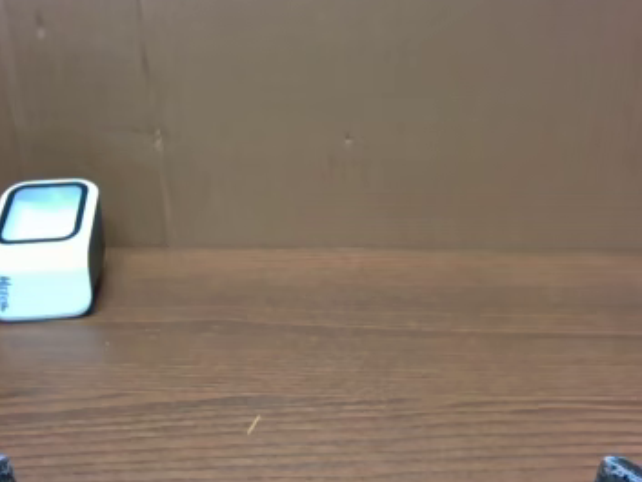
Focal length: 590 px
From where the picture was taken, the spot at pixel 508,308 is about 52.4 centimeters away.
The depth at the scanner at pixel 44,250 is 48.7 centimeters.
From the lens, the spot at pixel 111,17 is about 56.4 centimeters away.
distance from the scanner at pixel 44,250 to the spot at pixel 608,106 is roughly 54.1 centimeters
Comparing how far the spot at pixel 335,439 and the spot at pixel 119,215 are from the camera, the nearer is the spot at pixel 335,439.
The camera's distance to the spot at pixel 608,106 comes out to 59.1 centimeters.
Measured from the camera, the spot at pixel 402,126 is 60.1 centimeters away.
